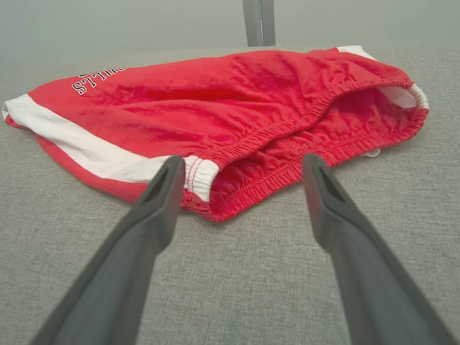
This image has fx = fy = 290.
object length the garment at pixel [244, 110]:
31.2 centimetres
